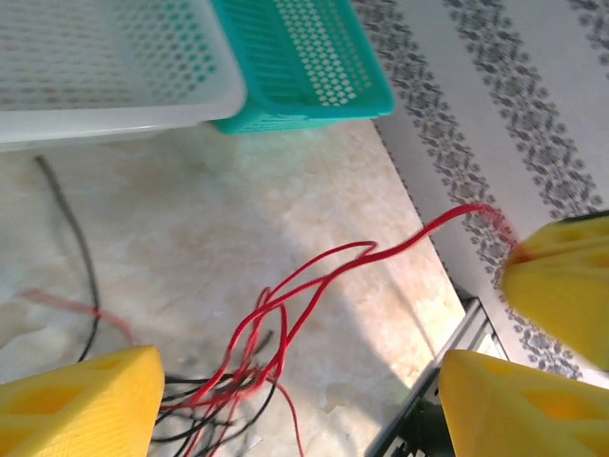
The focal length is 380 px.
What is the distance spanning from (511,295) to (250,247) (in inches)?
11.58

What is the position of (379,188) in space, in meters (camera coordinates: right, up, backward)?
(0.132, 0.071, -0.609)

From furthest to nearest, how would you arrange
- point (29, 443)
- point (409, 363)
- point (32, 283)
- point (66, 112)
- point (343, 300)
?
point (409, 363), point (343, 300), point (32, 283), point (66, 112), point (29, 443)

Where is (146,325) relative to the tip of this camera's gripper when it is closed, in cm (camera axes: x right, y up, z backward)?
(-12.5, -4.2, -21.1)

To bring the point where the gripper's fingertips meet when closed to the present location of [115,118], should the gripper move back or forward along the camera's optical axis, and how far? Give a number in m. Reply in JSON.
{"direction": "forward", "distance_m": 0.139}

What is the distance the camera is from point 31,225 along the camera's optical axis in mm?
275

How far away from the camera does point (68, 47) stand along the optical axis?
33.3 centimetres

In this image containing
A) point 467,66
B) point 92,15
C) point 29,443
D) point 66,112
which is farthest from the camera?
point 467,66

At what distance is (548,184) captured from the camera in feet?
1.91

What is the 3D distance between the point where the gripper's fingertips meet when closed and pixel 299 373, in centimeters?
31.3

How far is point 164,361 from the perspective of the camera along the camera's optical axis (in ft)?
1.00

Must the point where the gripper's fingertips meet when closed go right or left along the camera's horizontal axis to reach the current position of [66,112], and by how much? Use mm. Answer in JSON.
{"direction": "left", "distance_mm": 135}

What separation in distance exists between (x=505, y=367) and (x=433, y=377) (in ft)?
1.65

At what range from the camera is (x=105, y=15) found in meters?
0.37

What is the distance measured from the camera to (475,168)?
2.118 ft

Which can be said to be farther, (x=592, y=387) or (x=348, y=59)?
(x=348, y=59)

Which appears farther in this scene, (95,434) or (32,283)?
(32,283)

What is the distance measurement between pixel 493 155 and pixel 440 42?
0.689 feet

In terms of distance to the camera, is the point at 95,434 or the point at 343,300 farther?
the point at 343,300

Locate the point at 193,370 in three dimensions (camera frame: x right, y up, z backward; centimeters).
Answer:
(-8.9, -11.9, -31.8)

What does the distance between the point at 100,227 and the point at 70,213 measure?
0.077 ft

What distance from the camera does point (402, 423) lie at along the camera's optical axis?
451mm

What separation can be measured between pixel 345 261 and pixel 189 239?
21.8 centimetres

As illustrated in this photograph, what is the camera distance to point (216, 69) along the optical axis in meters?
0.32

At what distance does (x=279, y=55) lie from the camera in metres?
0.54

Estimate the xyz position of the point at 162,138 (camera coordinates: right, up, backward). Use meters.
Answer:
(-0.136, 0.093, -0.374)

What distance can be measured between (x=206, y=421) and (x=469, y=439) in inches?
10.92
